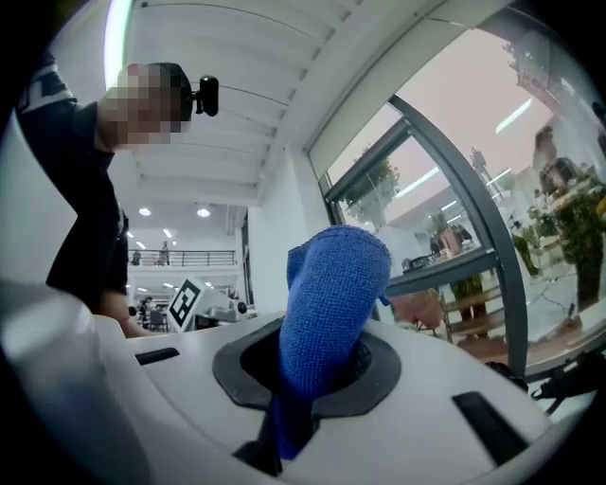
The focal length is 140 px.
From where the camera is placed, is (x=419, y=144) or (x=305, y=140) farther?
(x=305, y=140)

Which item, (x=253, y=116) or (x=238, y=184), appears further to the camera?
(x=238, y=184)

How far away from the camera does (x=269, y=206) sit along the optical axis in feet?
6.040

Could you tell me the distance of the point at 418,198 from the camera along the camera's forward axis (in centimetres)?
65.0

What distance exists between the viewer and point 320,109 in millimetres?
1046

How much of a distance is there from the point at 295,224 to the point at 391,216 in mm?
704

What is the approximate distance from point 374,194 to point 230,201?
201.7cm

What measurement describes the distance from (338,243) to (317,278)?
0.017 m

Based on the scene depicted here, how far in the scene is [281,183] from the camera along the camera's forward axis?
146.6 centimetres

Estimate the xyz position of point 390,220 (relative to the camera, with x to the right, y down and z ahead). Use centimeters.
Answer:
(49.3, -12.8, 80.2)

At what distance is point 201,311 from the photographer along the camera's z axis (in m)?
0.149

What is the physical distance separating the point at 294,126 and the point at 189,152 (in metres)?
1.329

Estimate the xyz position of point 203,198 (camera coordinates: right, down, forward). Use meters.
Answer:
(-1.545, -0.619, 1.741)

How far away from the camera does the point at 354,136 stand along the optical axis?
886 millimetres

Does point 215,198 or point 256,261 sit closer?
point 215,198

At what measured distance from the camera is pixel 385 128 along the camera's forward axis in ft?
2.429

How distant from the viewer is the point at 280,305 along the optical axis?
1.427 metres

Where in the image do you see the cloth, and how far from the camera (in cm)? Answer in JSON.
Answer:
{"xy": [330, 303], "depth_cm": 5.6}
